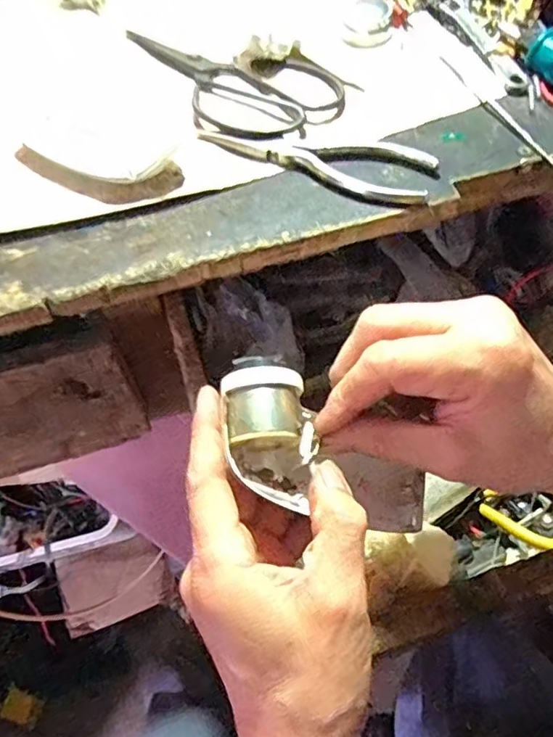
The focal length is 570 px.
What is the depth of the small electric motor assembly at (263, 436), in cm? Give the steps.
Opposite edges: (265, 357), (281, 507)
Physical span parallel to the image plane ≈ 7.2 cm
Apparent span = sqrt((281 - 265)^2 + (507 - 357)^2) = 151 px
Depth = focal length * physical span / apparent span = 570 * 7.2 / 151 = 27.2 cm
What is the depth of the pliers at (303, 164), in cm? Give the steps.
Opposite edges: (197, 136), (437, 159)
Physical span parallel to the image plane ≈ 15.2 cm
Apparent span = sqrt((437 - 197)^2 + (159 - 136)^2) = 241 px
Depth = focal length * physical span / apparent span = 570 * 15.2 / 241 = 36.0 cm
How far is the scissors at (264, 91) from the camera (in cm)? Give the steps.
Opposite edges: (144, 51), (340, 80)
Physical span parallel to the image plane ≈ 14.6 cm
Apparent span = sqrt((340 - 144)^2 + (80 - 51)^2) = 198 px
Depth = focal length * physical span / apparent span = 570 * 14.6 / 198 = 42.0 cm
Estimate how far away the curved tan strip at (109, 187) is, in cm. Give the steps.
Opposite edges: (16, 160), (184, 176)
Physical span parallel to the image plane ≈ 10.6 cm
Apparent span = sqrt((184 - 16)^2 + (176 - 160)^2) = 169 px
Depth = focal length * physical span / apparent span = 570 * 10.6 / 169 = 35.8 cm
